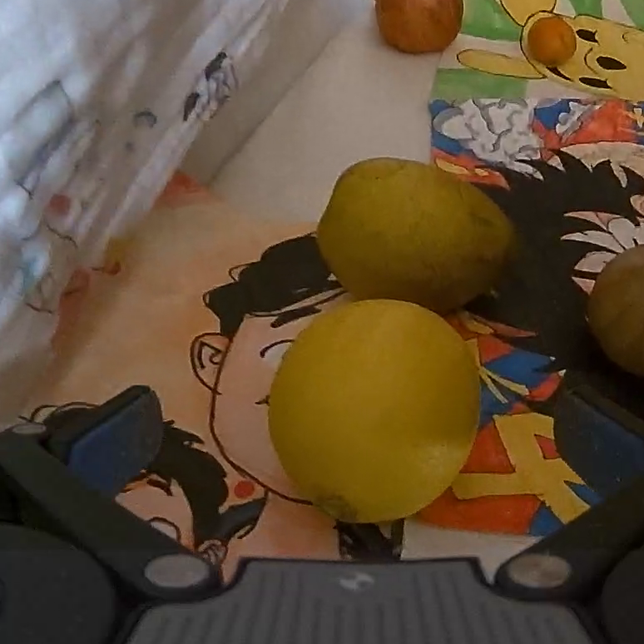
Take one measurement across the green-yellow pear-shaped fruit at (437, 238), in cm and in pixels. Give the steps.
Real span ≈ 6.7 cm
Edge pixels: (320, 218), (511, 252)
Span in the image = √((511 − 320)² + (252 − 218)²) = 194 px
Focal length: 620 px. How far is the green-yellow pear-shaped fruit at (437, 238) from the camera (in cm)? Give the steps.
Depth = focal length × real span / span in the image = 620 × 6.7 / 194 = 21.4 cm
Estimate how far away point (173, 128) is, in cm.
20.9
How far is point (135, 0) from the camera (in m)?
0.150
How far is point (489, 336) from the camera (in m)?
0.220
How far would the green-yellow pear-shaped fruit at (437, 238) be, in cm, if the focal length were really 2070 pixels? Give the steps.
Depth = focal length × real span / span in the image = 2070 × 6.7 / 194 = 71.5 cm
